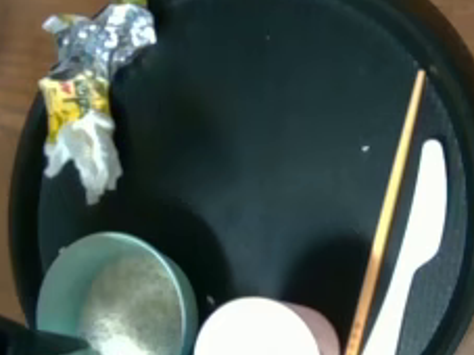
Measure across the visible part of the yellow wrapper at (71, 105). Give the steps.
Physical span ≈ 4.8 cm
Edges: (47, 109), (107, 101)
Span in pixels = sqrt((107 - 47)^2 + (109 - 101)^2) = 61 px
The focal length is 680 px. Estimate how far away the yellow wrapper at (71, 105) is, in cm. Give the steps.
Distance from the camera = focal length * physical span / span in pixels = 680 * 4.8 / 61 = 53.5 cm
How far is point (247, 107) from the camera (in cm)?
48.3
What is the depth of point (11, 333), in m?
0.395
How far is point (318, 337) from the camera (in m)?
0.412
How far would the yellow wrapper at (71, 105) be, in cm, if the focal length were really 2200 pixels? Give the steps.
Distance from the camera = focal length * physical span / span in pixels = 2200 * 4.8 / 61 = 173.1 cm
